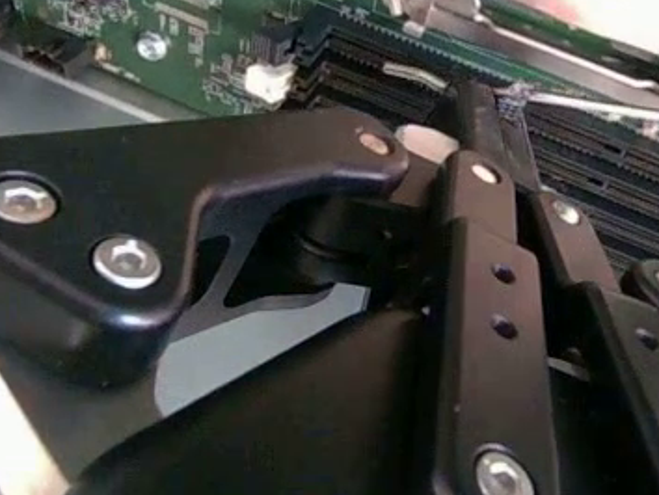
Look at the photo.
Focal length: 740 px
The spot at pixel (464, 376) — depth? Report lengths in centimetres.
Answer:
Around 7.2 centimetres.
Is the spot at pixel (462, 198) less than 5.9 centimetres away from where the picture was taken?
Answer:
No.
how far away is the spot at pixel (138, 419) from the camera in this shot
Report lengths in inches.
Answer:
Around 2.9 inches.
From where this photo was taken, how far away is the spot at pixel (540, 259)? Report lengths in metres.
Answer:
Around 0.112 metres.
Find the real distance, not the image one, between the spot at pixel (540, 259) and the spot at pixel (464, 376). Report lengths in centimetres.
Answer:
Around 4.6 centimetres.
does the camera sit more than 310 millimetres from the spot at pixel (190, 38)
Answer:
No.
